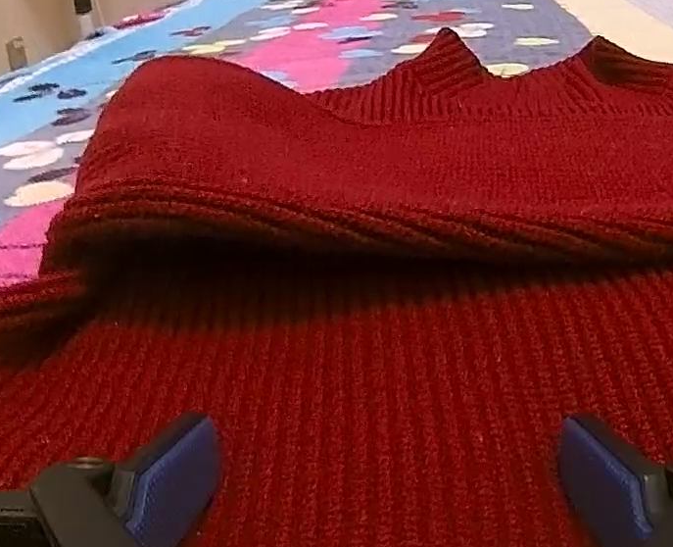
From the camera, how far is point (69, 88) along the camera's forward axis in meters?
0.604

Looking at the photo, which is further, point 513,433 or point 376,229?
point 376,229

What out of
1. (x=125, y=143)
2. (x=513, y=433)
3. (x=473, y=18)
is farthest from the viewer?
(x=473, y=18)

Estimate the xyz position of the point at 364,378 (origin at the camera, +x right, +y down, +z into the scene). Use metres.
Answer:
(0.007, 0.026, 0.181)

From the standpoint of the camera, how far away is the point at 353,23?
755 mm

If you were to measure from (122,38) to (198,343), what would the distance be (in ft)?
2.333

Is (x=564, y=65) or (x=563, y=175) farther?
(x=564, y=65)

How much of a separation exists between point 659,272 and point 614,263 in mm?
14

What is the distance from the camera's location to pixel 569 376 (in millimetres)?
171

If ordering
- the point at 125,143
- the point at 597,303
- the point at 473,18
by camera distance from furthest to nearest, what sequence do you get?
the point at 473,18 > the point at 125,143 > the point at 597,303

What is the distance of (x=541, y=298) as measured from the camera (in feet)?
0.655

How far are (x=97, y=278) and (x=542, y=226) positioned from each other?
0.138 meters

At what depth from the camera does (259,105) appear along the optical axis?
304mm

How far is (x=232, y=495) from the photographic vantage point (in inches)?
5.97

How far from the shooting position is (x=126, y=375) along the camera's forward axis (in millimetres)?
191

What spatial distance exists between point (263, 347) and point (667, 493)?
12.2 cm

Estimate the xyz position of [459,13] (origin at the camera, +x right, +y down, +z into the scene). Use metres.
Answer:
(0.135, -0.291, 0.773)

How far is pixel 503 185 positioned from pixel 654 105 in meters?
0.148

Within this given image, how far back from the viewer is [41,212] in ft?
1.106

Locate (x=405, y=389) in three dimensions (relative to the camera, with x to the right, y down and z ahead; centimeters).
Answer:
(1.6, 2.8, 17.6)

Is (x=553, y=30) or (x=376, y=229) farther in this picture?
(x=553, y=30)

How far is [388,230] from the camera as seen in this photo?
0.683ft

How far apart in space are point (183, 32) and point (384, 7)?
0.245m
